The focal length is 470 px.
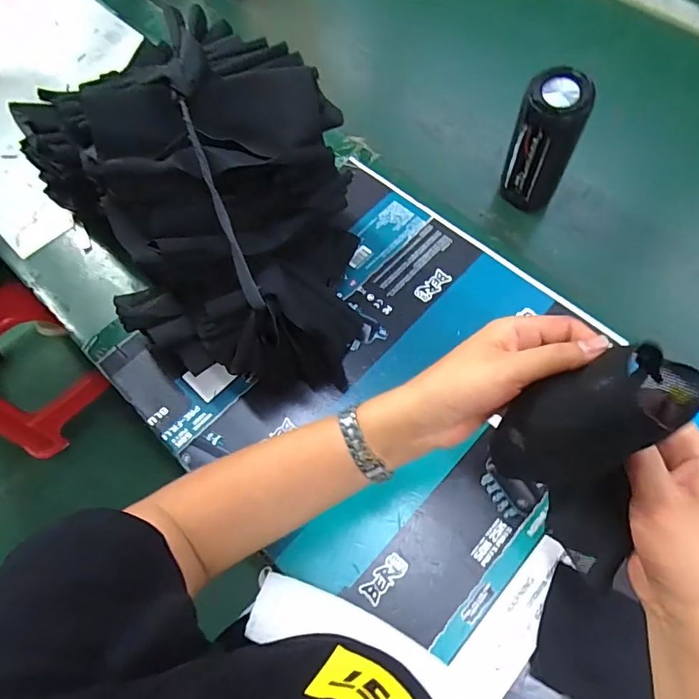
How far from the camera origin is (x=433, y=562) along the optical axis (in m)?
0.393

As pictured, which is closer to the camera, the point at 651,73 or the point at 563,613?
the point at 563,613

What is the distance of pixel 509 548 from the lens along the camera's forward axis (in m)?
0.391

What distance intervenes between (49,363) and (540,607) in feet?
4.423

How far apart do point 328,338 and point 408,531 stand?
0.593ft

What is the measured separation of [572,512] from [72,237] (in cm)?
56.8

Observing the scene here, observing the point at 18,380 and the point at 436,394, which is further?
the point at 18,380

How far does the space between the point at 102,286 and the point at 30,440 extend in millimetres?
777

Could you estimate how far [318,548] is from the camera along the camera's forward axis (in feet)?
1.316

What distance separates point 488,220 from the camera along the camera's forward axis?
54.6 cm

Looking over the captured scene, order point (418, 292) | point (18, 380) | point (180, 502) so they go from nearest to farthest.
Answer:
point (180, 502), point (418, 292), point (18, 380)

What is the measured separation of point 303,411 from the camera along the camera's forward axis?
46.7cm

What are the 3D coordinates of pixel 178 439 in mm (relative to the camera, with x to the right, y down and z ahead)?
(-159, 84, 448)

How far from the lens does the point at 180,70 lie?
1.126ft

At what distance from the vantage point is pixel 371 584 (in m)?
0.387

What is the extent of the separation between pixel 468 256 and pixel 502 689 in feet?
1.276

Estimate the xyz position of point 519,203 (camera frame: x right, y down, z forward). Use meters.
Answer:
(0.193, -0.166, 0.531)

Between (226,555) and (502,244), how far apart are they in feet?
1.379

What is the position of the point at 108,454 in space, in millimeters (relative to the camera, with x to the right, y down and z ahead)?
(-643, 282, 1291)

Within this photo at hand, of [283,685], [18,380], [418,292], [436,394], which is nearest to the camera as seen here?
[283,685]

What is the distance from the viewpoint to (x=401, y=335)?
0.484m

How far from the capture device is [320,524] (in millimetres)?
413

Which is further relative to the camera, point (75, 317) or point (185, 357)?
point (75, 317)
